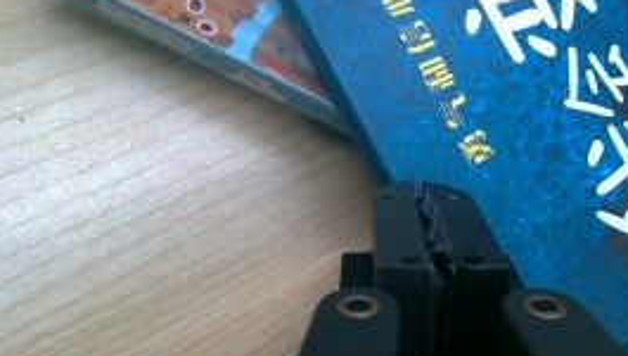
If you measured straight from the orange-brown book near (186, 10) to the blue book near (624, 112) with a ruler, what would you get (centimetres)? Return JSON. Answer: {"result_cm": 10.1}
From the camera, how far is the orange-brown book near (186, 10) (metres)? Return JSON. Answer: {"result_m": 0.111}
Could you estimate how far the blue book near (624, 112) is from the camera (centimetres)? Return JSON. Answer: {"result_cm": 11.6}
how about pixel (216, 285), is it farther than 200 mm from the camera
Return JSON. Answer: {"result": false}
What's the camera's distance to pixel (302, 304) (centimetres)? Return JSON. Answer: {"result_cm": 12.2}
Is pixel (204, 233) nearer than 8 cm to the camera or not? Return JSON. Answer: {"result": false}
